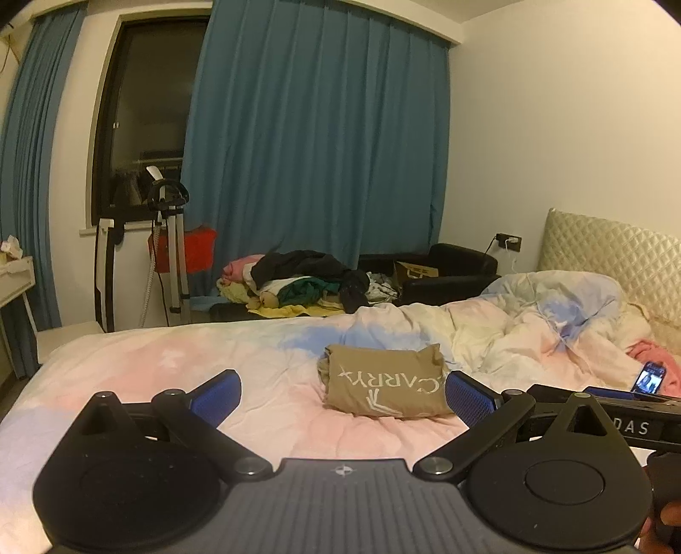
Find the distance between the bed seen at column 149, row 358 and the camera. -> 0.68 meters
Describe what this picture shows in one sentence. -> A black two-fingered gripper is in front of a bed with pastel bedding and a khaki fabric bundle on it, with a pile of clothes and blue-green curtains behind.
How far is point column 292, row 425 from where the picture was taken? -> 0.55 meters
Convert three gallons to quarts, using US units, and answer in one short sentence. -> Three US gallons equal 12 quarts.
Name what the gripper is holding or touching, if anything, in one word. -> Nothing
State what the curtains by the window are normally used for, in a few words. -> Blocking light and giving privacy
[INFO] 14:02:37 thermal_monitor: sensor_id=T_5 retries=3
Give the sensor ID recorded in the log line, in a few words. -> T_5
